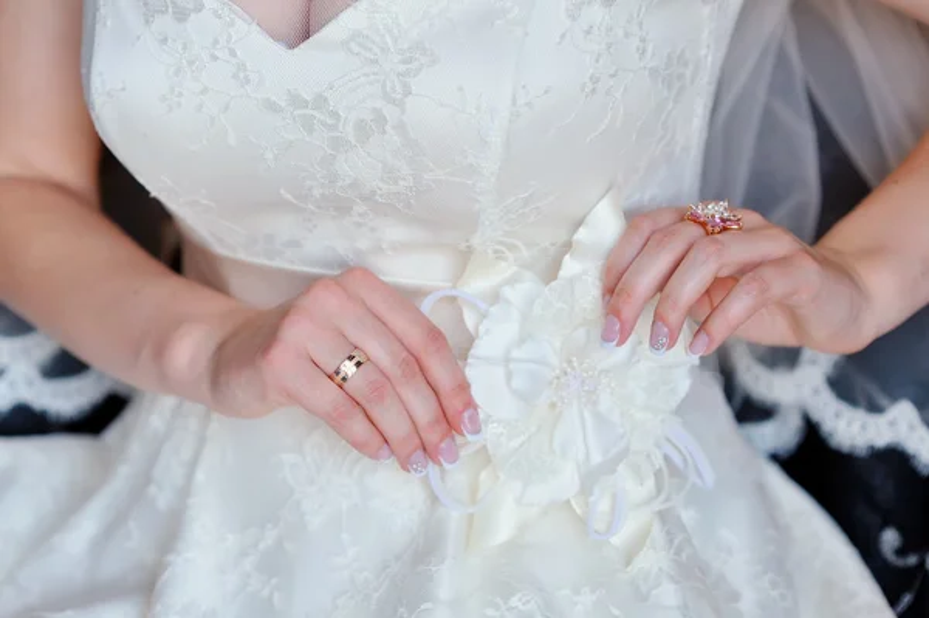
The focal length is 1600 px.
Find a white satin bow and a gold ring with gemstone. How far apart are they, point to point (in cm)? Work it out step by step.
White satin bow: at (567, 392), depth ≈ 72.1 cm
Gold ring with gemstone: at (714, 217), depth ≈ 72.7 cm
Gap in the image plane ≈ 10.4 cm
Depth gap = 72.7 - 72.1 = 0.6 cm
Total distance = √(gap in the image plane² + depth gap²) = √(10.4² + 0.6²) = 10.4 cm
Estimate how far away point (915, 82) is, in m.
0.843
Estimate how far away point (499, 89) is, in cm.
71.2
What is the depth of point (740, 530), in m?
0.806
